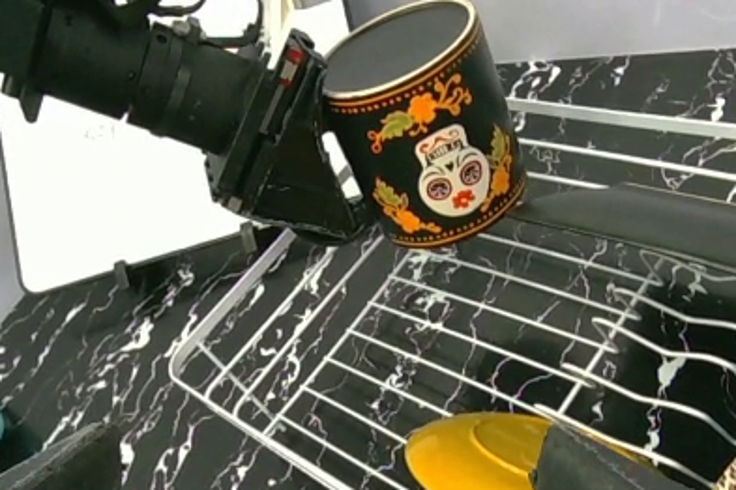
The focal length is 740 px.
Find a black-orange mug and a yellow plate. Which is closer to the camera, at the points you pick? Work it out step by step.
Black-orange mug: at (420, 122), depth ~ 39.6 cm
Yellow plate: at (474, 461), depth ~ 35.9 cm
Depths: 35.9 < 39.6
Closer: yellow plate
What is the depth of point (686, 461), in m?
0.434
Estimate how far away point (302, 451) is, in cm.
55.8
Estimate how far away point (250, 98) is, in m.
0.388
